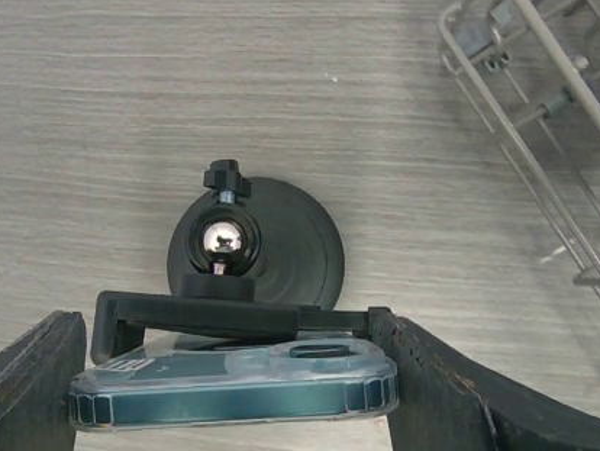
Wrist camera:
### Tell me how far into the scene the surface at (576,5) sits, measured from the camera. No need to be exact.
37 cm

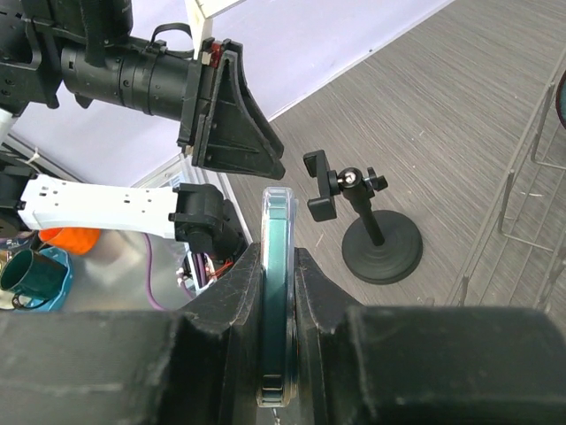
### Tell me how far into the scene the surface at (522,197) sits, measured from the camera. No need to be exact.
45 cm

